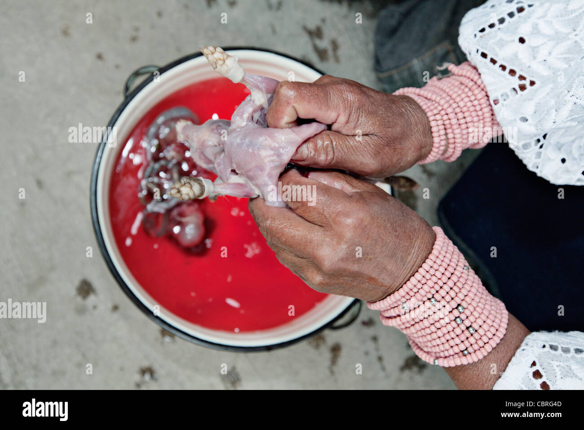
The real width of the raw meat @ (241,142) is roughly 0.08m.
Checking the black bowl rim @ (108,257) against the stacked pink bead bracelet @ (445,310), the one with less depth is the stacked pink bead bracelet.
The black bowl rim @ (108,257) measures 0.22m across.
